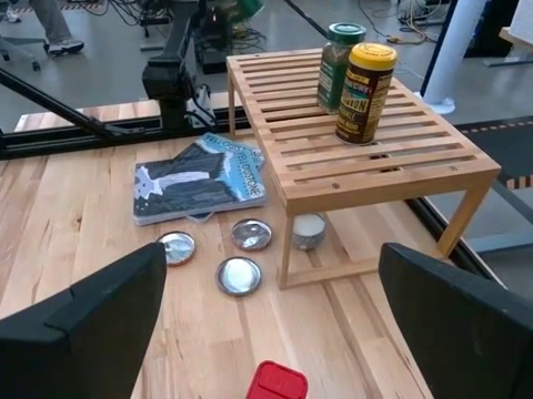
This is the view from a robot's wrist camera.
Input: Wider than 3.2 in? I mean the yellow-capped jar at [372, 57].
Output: No.
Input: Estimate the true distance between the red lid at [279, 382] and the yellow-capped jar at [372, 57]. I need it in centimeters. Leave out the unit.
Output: 33
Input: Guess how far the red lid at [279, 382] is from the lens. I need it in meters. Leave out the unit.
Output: 0.32
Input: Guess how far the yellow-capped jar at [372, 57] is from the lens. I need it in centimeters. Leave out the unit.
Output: 37
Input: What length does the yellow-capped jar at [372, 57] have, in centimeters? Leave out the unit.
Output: 11
